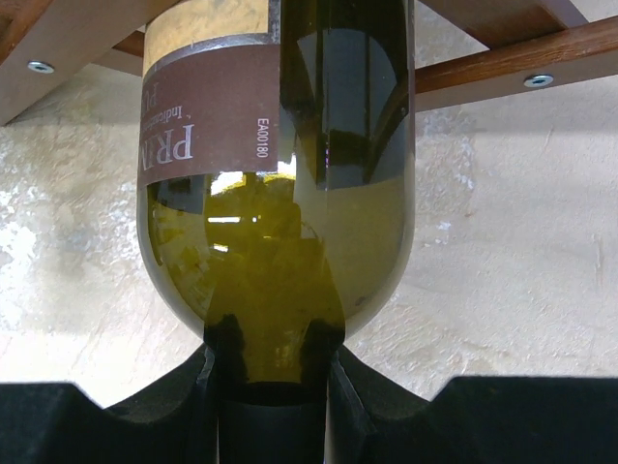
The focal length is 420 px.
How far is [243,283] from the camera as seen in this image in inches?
3.46

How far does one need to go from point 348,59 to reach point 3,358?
235mm

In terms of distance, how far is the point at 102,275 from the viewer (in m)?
0.212

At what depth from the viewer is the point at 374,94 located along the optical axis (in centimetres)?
9.2

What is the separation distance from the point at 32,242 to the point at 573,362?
284 mm

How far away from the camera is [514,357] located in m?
0.215

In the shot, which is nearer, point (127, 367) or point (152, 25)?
point (152, 25)

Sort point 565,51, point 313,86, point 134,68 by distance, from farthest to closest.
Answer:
point 134,68, point 565,51, point 313,86

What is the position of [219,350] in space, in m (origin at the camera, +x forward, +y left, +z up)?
(0.097, 0.021, -0.028)

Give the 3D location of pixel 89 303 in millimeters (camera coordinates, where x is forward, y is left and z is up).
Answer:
(212, 116, -38)

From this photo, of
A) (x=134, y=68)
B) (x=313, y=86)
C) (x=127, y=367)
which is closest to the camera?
(x=313, y=86)

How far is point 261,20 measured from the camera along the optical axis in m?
0.083

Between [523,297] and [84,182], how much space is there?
23.2 centimetres

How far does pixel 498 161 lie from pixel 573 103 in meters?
0.046

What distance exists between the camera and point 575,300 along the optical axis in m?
0.215

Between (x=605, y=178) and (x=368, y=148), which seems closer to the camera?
(x=368, y=148)

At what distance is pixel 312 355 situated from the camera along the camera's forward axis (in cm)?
9.8

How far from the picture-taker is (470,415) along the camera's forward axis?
0.040 meters

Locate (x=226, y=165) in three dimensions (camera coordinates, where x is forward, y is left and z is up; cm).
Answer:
(8.2, 1.6, 1.3)

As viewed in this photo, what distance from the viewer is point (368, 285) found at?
0.099 m

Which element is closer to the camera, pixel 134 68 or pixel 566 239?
pixel 134 68

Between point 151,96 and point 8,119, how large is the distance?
158 mm

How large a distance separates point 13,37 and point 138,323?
5.49 inches
